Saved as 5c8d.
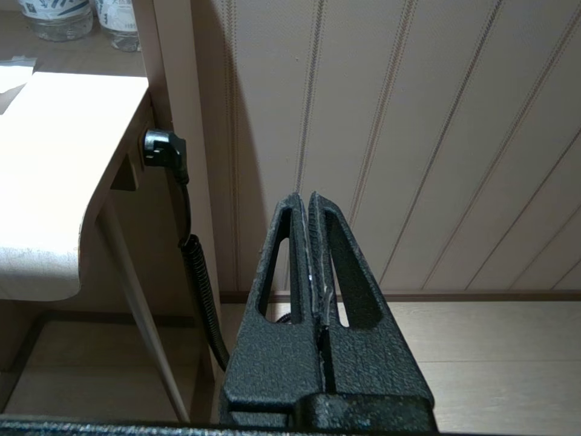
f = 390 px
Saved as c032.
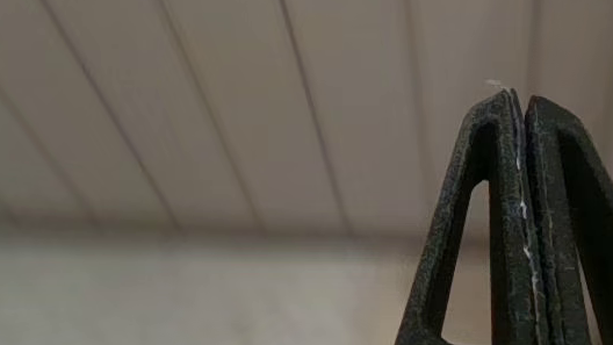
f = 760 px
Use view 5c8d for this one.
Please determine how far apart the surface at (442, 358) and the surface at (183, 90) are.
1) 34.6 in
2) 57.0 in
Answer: 1
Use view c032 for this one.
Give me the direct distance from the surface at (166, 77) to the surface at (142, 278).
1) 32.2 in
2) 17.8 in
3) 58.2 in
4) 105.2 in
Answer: 2
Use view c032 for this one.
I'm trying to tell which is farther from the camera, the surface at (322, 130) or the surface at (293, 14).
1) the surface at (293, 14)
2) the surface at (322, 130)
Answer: 2
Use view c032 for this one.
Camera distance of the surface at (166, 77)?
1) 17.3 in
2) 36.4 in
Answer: 2
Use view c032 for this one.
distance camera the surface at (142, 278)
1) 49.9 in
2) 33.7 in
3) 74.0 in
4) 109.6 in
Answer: 1
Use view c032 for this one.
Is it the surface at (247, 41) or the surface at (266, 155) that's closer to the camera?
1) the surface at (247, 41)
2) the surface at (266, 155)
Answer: 1
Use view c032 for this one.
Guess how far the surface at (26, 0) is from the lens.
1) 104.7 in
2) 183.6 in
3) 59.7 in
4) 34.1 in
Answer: 4
